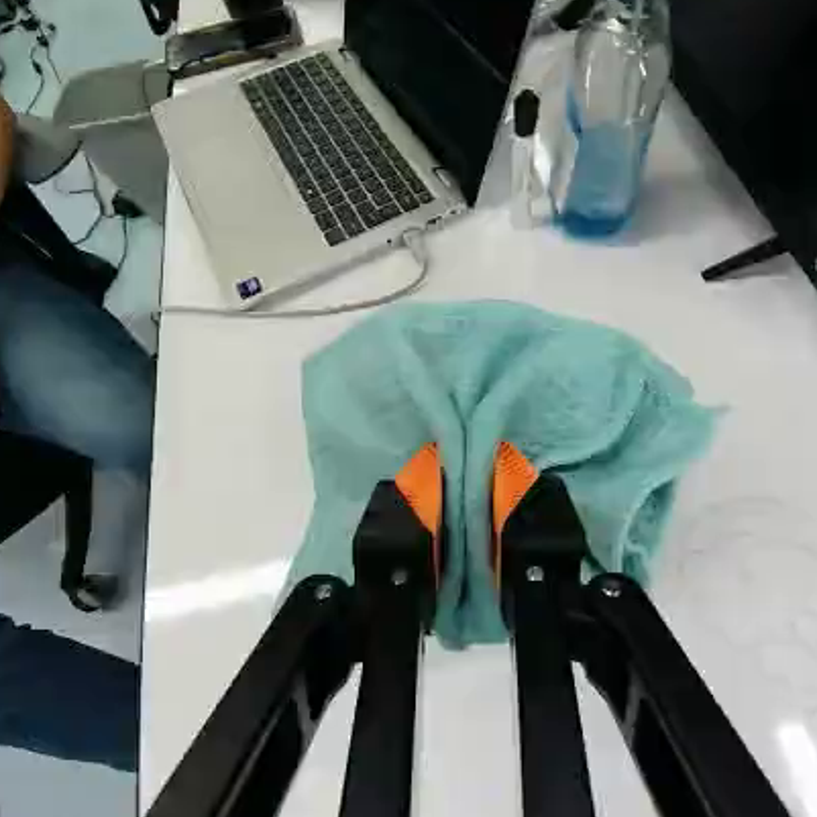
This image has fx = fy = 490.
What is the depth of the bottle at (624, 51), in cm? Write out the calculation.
Actual span ≈ 6.1 cm
Opposite edges: (575, 45), (670, 58)
Span in the image = √((670 - 575)² + (58 - 45)²) = 96 px
Distance from the camera = focal length × actual span / span in the image = 490 × 6.1 / 96 = 31.1 cm
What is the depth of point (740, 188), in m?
0.435
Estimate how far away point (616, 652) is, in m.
0.115
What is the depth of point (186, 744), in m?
0.259
